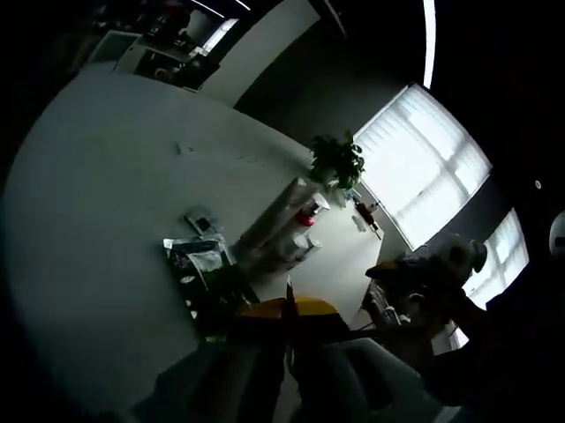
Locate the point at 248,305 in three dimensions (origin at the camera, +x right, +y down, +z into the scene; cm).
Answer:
(-5.8, 14.6, 26.0)

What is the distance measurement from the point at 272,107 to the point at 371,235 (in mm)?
2821

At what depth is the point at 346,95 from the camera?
233.0cm

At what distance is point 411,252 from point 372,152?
1451 mm

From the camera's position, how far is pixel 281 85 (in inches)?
112.29

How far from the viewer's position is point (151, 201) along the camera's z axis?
0.835 ft

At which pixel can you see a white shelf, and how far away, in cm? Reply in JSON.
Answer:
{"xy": [282, 220], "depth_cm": 28.7}

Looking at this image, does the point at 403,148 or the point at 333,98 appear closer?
the point at 403,148

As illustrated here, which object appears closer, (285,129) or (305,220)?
(305,220)

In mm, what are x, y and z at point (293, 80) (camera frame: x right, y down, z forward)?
(138, -2348, 2733)

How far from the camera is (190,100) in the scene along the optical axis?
2.120 ft

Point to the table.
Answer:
[97, 203]

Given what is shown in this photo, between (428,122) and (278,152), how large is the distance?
2375mm

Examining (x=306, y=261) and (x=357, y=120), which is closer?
(x=306, y=261)

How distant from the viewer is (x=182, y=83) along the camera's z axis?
139.3cm

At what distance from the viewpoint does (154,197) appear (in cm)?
26.4

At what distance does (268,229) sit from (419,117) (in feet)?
9.263

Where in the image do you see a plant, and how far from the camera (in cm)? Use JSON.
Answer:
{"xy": [335, 160], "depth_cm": 101.2}

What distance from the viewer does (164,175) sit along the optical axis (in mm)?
311

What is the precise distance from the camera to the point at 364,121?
2.259m
